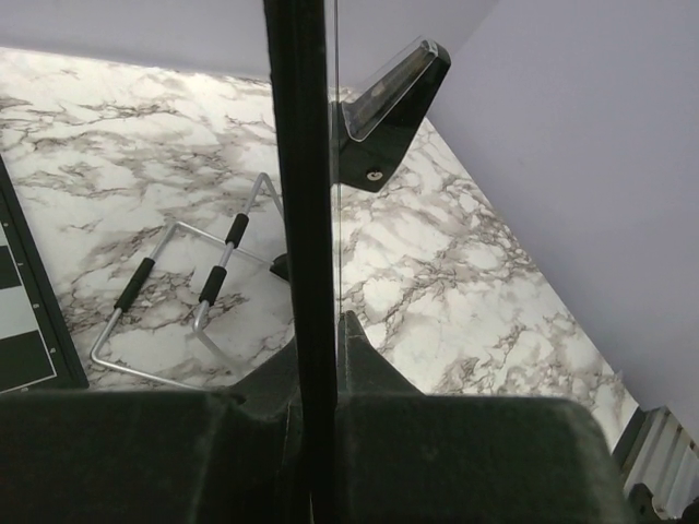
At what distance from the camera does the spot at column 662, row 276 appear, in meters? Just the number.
0.682
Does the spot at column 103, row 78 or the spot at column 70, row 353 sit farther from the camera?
spot at column 103, row 78
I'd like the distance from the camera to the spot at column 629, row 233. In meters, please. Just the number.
0.700
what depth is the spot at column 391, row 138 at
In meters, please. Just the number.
0.551
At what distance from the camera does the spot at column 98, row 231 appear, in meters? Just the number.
0.372
